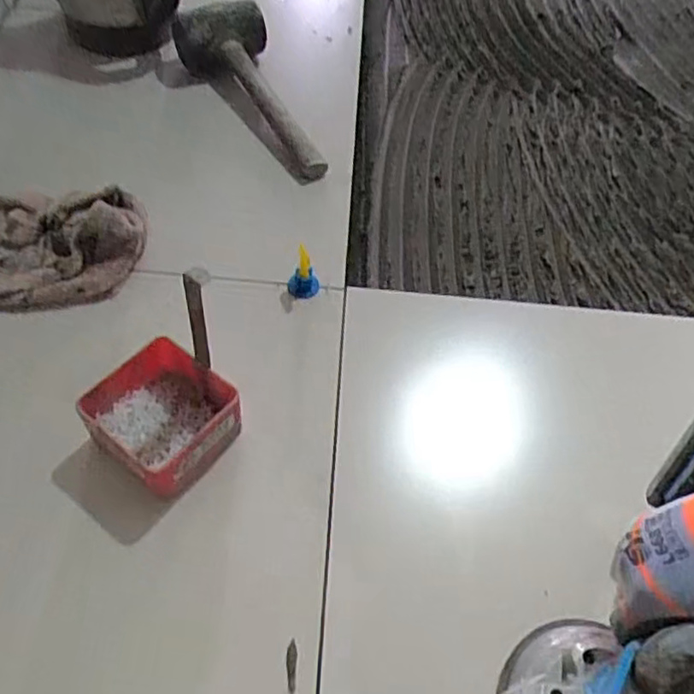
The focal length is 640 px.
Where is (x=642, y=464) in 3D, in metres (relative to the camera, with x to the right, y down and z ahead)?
(0.342, 0.136, 0.742)

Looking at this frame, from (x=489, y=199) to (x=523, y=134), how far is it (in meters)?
0.153

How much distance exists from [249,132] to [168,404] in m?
0.403

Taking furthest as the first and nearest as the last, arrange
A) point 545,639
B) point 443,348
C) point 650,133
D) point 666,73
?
point 666,73, point 650,133, point 443,348, point 545,639

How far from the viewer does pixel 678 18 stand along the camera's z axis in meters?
1.071

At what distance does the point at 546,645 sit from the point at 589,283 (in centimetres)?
40.5

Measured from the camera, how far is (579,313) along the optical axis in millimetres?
690

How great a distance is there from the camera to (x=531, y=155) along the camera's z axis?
0.856 meters

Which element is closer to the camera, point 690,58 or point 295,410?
point 295,410

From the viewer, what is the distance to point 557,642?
467mm

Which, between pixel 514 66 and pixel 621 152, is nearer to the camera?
pixel 621 152

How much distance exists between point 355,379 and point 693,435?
35.8 centimetres

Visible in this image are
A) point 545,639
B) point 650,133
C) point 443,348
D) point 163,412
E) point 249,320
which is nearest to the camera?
point 545,639

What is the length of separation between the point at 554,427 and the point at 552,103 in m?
0.477

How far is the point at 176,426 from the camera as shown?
0.560 m

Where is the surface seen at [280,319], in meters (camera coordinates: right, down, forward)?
(-0.067, -0.028, 0.652)

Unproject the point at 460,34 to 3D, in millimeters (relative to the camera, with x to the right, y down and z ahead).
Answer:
(178, -491, 1008)

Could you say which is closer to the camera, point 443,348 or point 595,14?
point 443,348

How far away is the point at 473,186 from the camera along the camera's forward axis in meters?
0.807

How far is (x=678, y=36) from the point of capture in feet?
3.448

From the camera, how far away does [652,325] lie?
0.691 meters

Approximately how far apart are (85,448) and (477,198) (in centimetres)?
53.2

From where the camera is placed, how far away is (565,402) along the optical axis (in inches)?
29.13
